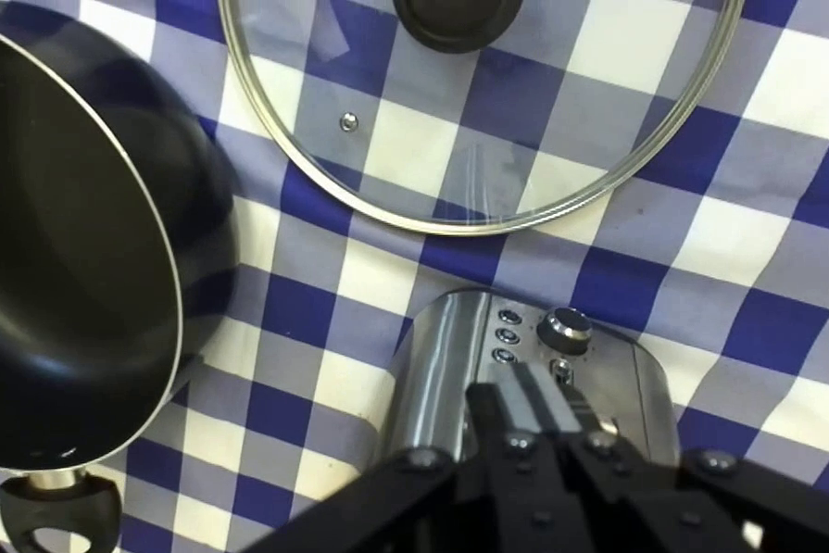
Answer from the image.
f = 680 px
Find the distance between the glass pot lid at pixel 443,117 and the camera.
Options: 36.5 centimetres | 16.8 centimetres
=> 36.5 centimetres
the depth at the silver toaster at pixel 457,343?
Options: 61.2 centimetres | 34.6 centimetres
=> 34.6 centimetres
